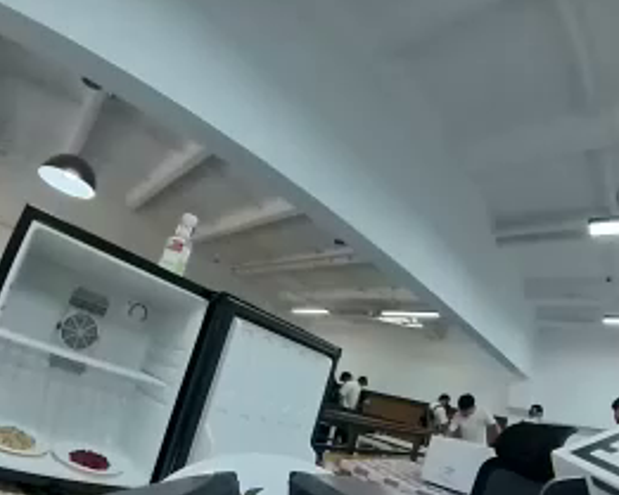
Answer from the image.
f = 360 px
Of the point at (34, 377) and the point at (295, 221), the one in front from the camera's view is the point at (34, 377).
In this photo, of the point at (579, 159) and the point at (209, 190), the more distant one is the point at (209, 190).
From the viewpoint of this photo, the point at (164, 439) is 0.61 meters away.
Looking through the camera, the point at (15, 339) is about 0.49 meters away.
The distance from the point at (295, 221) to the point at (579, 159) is 3.19 meters.
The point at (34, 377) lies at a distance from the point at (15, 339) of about 0.19 meters.
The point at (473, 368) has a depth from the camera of 5.01 meters.
